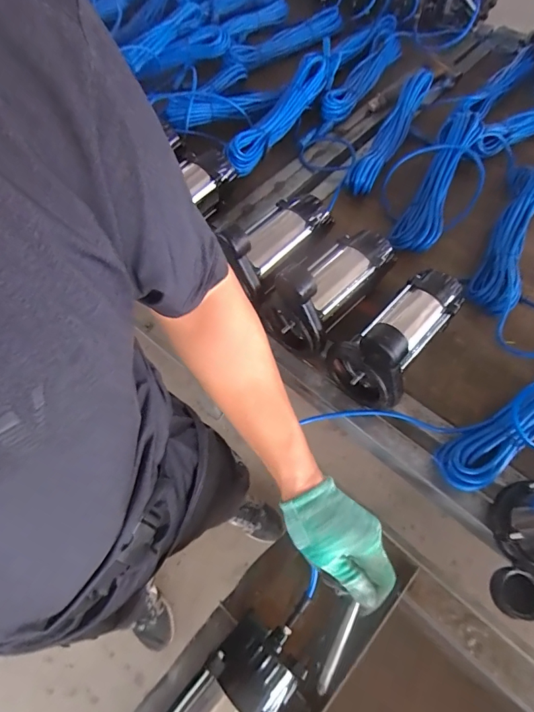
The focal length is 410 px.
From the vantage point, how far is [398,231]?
0.739 metres

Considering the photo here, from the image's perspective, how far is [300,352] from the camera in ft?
2.201

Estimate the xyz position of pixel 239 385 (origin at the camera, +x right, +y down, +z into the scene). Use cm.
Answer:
(-2.9, 3.0, 42.3)

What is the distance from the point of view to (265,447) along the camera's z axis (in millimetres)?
418

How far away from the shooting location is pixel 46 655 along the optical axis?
117.2 centimetres

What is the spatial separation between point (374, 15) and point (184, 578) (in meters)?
1.667

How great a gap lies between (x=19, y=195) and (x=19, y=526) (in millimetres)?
210

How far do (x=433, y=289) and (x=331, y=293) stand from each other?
0.160 metres

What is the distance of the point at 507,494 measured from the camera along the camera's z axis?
54.7 cm

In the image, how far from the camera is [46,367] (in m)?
0.221

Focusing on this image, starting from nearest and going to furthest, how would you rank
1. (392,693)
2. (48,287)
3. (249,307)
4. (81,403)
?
(48,287)
(81,403)
(249,307)
(392,693)

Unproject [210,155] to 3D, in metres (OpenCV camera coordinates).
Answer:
(-0.108, -0.380, 0.769)

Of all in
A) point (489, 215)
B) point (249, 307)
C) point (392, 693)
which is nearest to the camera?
point (249, 307)

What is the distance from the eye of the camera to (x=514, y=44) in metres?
1.007

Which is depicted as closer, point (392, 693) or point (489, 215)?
point (392, 693)

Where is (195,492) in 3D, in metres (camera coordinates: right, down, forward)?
(-0.096, 0.183, 0.545)

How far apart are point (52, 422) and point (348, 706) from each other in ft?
2.395

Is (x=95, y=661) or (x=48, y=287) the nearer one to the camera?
(x=48, y=287)

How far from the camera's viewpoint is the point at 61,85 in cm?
19.1

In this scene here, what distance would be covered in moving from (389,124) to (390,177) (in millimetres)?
125

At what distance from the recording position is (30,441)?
0.230 metres

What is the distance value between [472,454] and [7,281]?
58.5 centimetres
